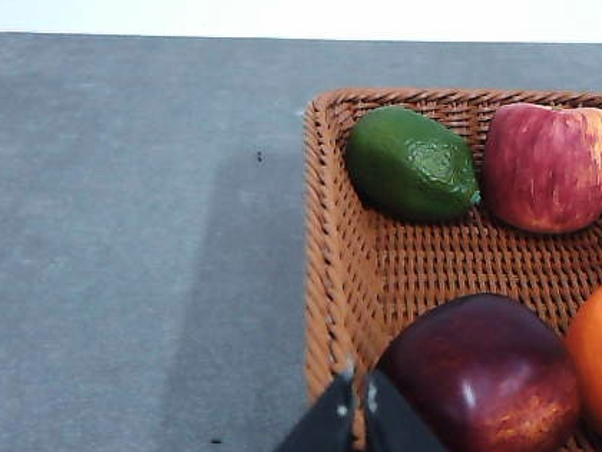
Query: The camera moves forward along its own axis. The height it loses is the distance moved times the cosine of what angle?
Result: Roughly 57 deg.
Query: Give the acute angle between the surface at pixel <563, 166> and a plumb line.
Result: Roughly 22 deg.
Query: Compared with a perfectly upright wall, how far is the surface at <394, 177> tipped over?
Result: Roughly 3 deg.
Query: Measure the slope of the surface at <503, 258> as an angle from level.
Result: Roughly 1 deg.
